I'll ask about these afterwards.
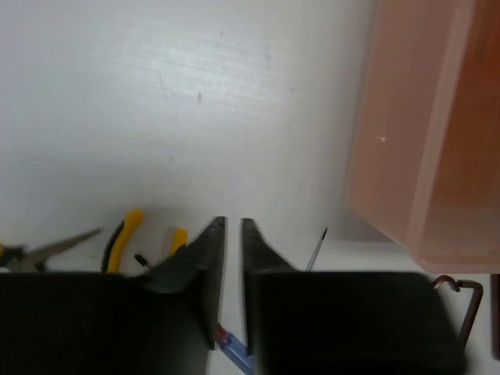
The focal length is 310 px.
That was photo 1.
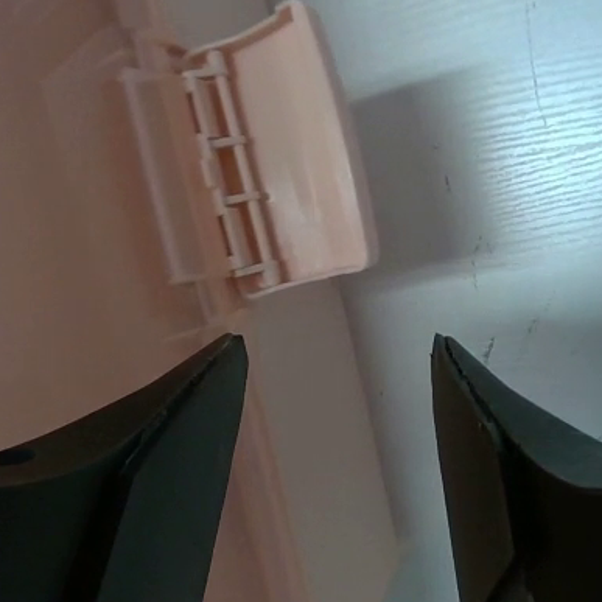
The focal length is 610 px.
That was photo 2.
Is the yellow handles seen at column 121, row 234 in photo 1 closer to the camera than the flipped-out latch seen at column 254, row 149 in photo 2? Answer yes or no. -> No.
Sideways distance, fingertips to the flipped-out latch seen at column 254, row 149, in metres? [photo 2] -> left by 0.030
